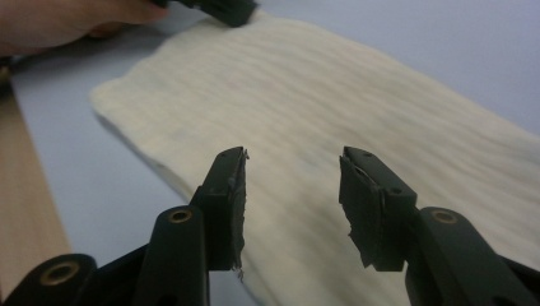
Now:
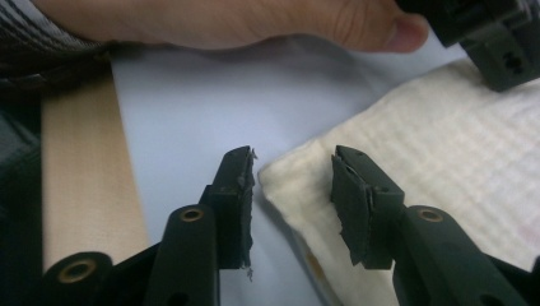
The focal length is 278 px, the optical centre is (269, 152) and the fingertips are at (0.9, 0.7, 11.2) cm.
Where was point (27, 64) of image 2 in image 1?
out of view
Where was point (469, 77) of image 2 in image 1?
[215, 23]
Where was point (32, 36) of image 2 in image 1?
out of view
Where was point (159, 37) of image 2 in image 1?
[21, 44]
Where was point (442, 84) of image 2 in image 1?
[195, 30]
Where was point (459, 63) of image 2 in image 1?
[208, 16]
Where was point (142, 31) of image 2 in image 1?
[9, 43]
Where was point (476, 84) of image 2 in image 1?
[221, 26]
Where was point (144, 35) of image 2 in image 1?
[14, 45]
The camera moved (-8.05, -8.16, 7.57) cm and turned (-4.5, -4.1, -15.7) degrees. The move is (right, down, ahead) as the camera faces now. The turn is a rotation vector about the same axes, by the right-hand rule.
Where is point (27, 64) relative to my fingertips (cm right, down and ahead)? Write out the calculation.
In image 1: out of view, so can't triangulate
Depth by eye: about 13.7 cm
Right of the camera: about -12.1 cm
Down from the camera: about -4.4 cm
Offset = (right, down, depth) - fingertips = (-12.1, -4.4, 13.7) - (0.9, 0.7, 11.2) = (-13.0, -5.1, 2.5) cm
Between the fingers? no
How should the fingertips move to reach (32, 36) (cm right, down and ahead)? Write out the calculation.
In image 1: out of view, so can't triangulate
Depth by eye: about 12.0 cm
Right of the camera = (x - centre x) * depth / focal length = (32 - 269) * 12.0 / 278 = -10.2 cm
Down from the camera = (y - centre y) * depth / focal length = (36 - 152) * 12.0 / 278 = -5.0 cm
Offset = (right, down, depth) - fingertips = (-10.2, -5.0, 12.0) - (0.9, 0.7, 11.2) = (-11.1, -5.7, 0.8) cm
Between the fingers? no
